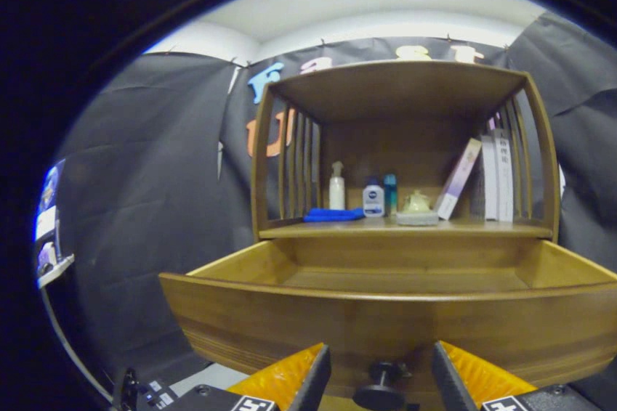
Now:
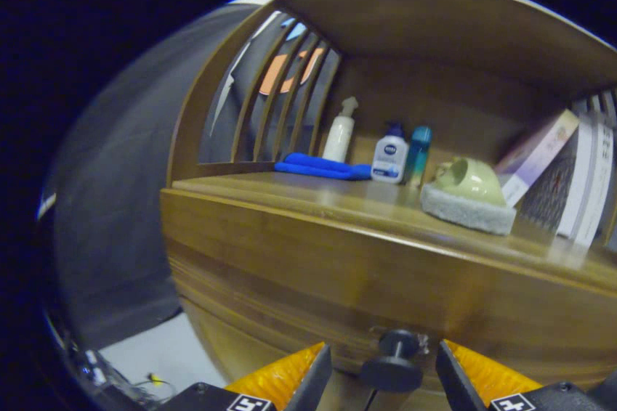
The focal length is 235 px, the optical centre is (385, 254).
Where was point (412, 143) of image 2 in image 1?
[385, 187]
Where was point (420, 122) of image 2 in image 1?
[387, 170]
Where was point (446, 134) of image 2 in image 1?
[405, 174]
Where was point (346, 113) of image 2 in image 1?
[336, 174]
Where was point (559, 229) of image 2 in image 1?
[487, 216]
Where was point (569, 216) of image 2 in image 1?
[491, 207]
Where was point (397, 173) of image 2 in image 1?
[380, 209]
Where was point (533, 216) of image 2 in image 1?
[474, 213]
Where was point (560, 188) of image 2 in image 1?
[482, 191]
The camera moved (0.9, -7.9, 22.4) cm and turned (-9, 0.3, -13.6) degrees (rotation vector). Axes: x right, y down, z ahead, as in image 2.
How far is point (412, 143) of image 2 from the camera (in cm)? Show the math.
Same point in image 1: (385, 187)
Lens distortion: too large to triangulate
Depth ≈ 39.1 cm
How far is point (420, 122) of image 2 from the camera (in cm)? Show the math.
Same point in image 1: (387, 170)
Lens distortion: too large to triangulate
Depth ≈ 39.5 cm
